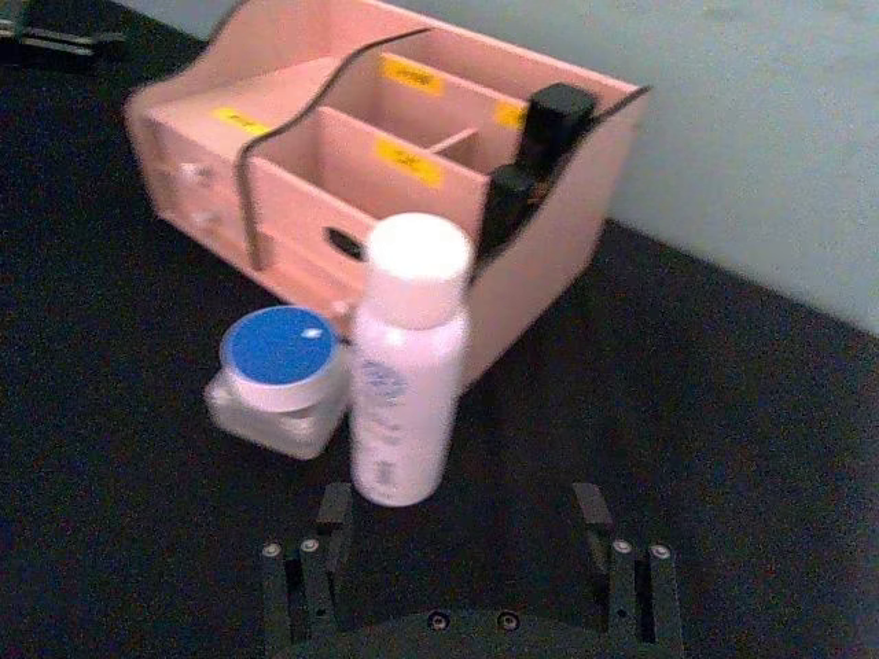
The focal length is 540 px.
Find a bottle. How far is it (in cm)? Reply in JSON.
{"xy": [409, 332], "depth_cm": 18.7}
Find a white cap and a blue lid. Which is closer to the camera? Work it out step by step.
White cap: at (419, 254), depth: about 17.5 cm
Blue lid: at (279, 346), depth: about 26.1 cm
Compare the depths: 17.5 < 26.1
Closer to the camera: white cap
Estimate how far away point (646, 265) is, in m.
0.431
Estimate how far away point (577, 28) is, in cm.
42.1
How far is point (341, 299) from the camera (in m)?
0.344
